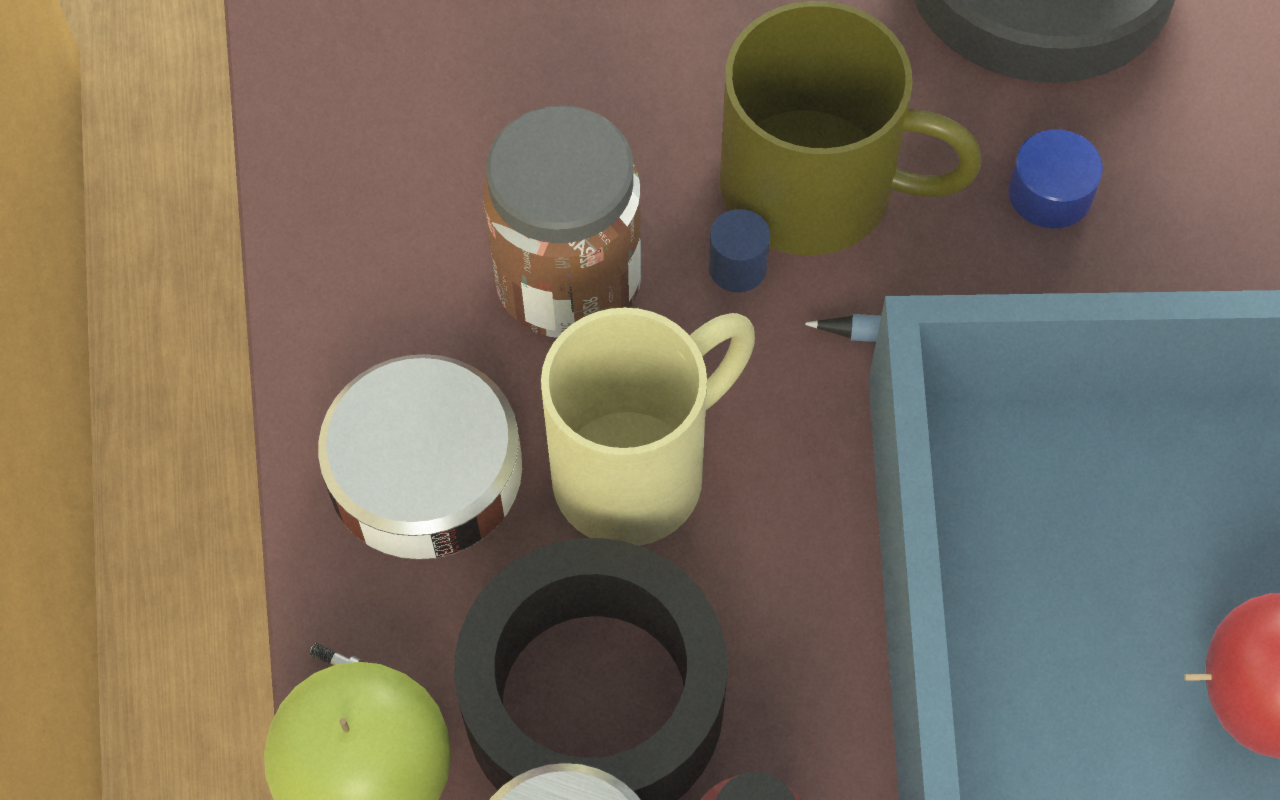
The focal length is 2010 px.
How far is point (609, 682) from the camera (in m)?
0.836
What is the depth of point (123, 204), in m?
1.820
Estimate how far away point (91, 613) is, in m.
1.624
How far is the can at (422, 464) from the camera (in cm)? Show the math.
Physical size ~ 8.8 cm
Edges: (398, 357), (443, 556)
Size in pixels = sqrt((443 - 398)**2 + (556 - 357)**2) = 204 px
Depth = focal length * physical size / size in pixels = 2010 * 8.8 / 204 = 86.7 cm
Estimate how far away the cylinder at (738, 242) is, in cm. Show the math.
Physical size ~ 3.7 cm
Edges: (736, 291), (741, 209)
Size in pixels = sqrt((741 - 736)**2 + (291 - 209)**2) = 82 px
Depth = focal length * physical size / size in pixels = 2010 * 3.7 / 82 = 90.7 cm
